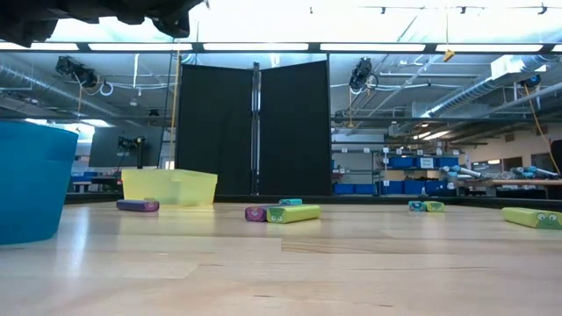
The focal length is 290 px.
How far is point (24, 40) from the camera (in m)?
0.30
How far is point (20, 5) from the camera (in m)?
0.24
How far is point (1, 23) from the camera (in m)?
0.25
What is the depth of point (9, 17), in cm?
25.8
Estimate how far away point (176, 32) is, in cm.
30.9
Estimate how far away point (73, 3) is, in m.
0.24
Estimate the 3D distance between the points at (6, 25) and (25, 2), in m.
0.04
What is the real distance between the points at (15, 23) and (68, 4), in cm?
7.2
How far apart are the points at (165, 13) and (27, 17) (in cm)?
12.3
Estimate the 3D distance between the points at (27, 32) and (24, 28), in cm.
0.5
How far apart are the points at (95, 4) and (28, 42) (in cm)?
14.2
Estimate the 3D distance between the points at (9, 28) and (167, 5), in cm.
14.4
